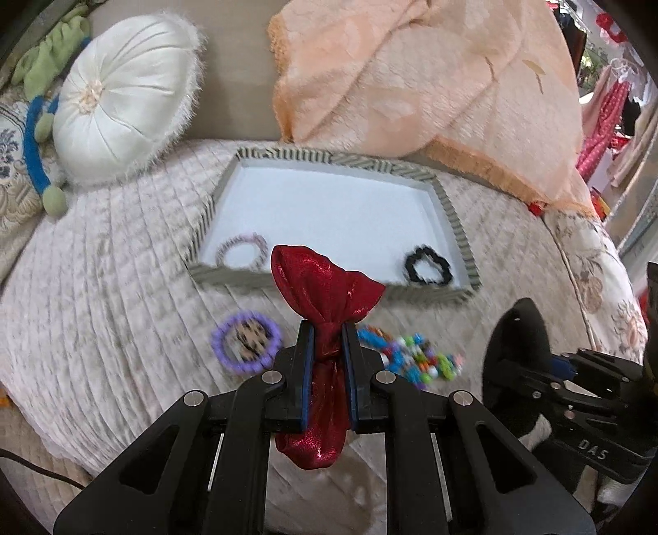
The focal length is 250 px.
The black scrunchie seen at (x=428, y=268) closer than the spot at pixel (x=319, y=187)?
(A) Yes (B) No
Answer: A
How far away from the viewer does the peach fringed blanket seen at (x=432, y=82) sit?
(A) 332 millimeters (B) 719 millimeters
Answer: A
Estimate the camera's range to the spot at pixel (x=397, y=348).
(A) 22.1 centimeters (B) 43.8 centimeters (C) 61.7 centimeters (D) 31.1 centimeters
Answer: A
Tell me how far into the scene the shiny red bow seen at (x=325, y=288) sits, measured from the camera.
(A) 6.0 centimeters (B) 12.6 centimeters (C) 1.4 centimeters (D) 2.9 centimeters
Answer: B
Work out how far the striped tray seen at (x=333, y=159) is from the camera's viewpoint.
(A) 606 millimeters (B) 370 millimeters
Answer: B
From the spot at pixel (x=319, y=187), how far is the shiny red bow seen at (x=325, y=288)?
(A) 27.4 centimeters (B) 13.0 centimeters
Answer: A
